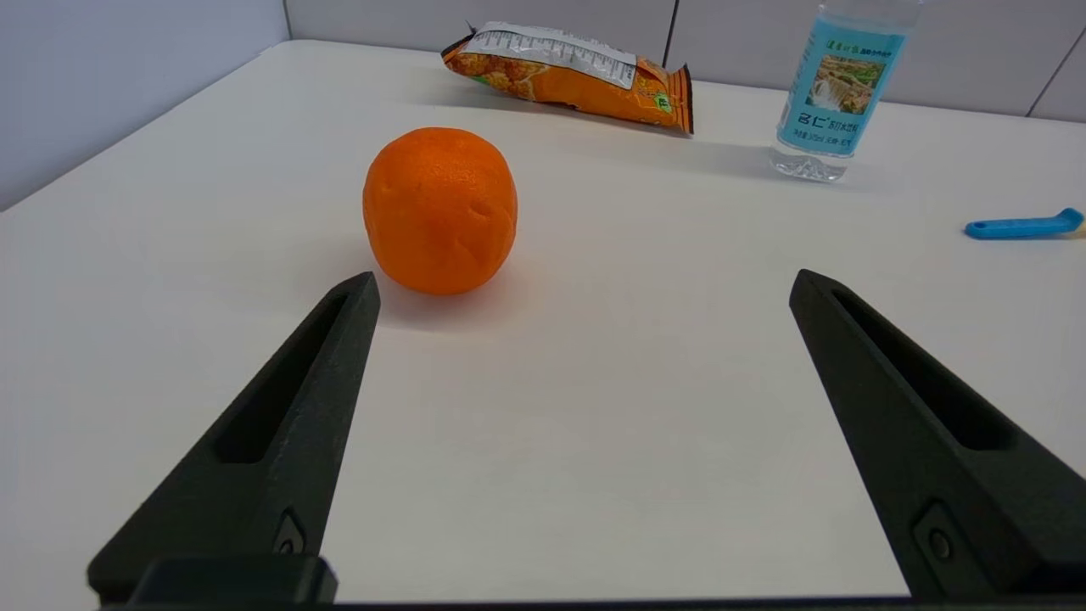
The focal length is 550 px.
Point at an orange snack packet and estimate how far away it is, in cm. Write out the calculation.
Pixel: (545, 64)
Endpoints: (451, 45), (691, 96)
Size in the image = √((691 − 451)² + (96 − 45)²) = 245 px
Actual size ≈ 21.5 cm
Depth = focal length × actual size / size in the image = 550 × 21.5 / 245 = 48.3 cm
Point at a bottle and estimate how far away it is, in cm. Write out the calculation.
Pixel: (861, 28)
Endpoints: (800, 61), (878, 98)
Size in the image = √((878 − 800)² + (98 − 61)²) = 86 px
Actual size ≈ 5.9 cm
Depth = focal length × actual size / size in the image = 550 × 5.9 / 86 = 37.7 cm
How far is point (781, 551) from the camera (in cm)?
18.8
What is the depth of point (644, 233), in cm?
33.9
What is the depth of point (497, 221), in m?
0.248
